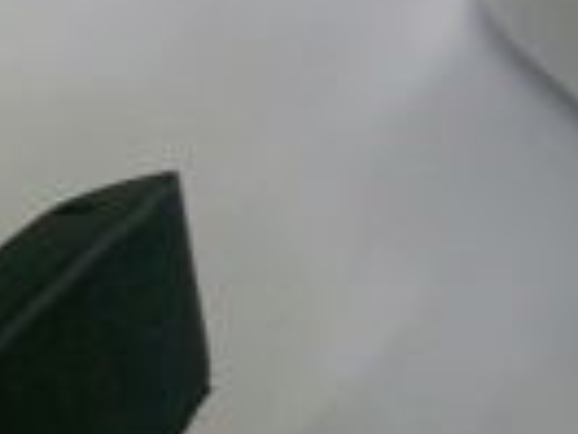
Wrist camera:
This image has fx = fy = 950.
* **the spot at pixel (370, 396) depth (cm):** 13.8
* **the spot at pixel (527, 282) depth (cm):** 14.4
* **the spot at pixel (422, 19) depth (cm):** 17.1
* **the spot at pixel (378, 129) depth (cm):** 16.0
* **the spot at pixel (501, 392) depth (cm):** 13.5
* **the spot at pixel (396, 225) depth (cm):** 15.1
